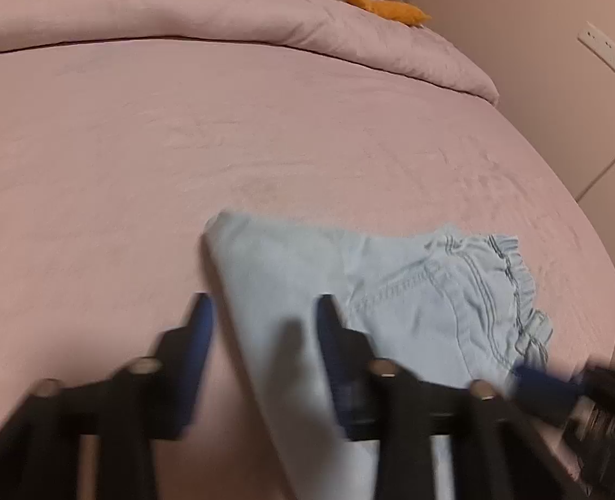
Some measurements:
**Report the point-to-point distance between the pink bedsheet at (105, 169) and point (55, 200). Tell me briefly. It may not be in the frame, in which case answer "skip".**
Straight-line distance, the pink bedsheet at (105, 169) to point (55, 200): 4.4 cm.

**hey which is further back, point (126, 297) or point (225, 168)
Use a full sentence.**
Of point (126, 297) and point (225, 168), the more remote from the camera is point (225, 168).

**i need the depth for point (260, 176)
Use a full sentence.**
The estimated depth of point (260, 176) from the camera is 25.1 cm.

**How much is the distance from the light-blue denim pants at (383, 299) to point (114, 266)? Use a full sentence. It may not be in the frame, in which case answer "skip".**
The segment joining the light-blue denim pants at (383, 299) and point (114, 266) has a length of 15.1 cm.

